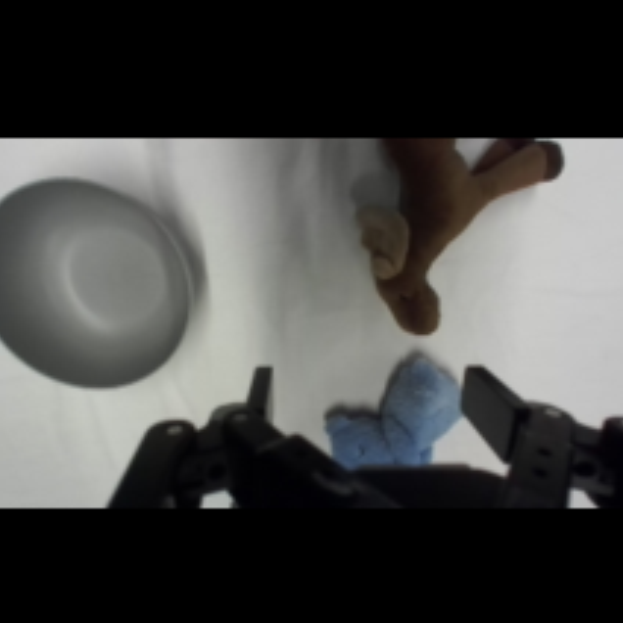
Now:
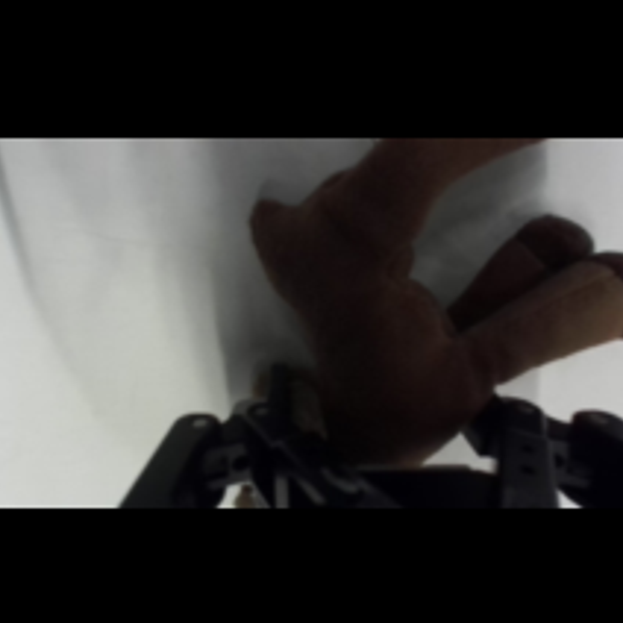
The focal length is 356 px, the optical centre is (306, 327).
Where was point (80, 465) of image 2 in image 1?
[264, 262]
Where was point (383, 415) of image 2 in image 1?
[429, 208]
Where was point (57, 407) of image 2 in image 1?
[256, 228]
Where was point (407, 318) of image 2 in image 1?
[440, 167]
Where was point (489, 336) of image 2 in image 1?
[474, 178]
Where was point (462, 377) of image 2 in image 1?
[462, 193]
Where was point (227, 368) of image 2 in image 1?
[344, 209]
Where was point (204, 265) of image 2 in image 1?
[338, 153]
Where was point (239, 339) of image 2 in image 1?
[352, 193]
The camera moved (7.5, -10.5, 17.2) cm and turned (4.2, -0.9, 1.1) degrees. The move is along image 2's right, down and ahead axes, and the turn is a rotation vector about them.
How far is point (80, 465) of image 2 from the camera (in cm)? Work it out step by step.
In image 1: (264, 262)
Lens distortion: small
Corrected for the turn = (264, 262) rotated by (-4.2, 0.9, -1.1) degrees = (269, 289)
Shift in x = 269 - 80 = 189 px
Pixels from centre = 269 - 306 = -37 px
Depth = (focal length × move right - pixels from centre × move ahead) / shift = (356 × 7.5 - (-37) × 17.2) / 189 = (2670 - (-636.4)) / 189 = 3306.4 / 189 = 17.5 cm
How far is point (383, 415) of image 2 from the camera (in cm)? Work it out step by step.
In image 1: (429, 208)
Lens distortion: small
Corrected for the turn = (429, 208) rotated by (-4.2, 0.9, -1.1) degrees = (431, 233)
Shift in y = 233 - 415 = -182 px
Pixels from centre = 233 - 327 = -94 px
Depth = (focal length × move down - pixels from centre × move ahead) / shift = (356 × (-10.5) - (-94) × 17.2) / (-182) = (-3738 - (-1616.8)) / (-182) = -2121.2 / (-182) = 11.7 cm
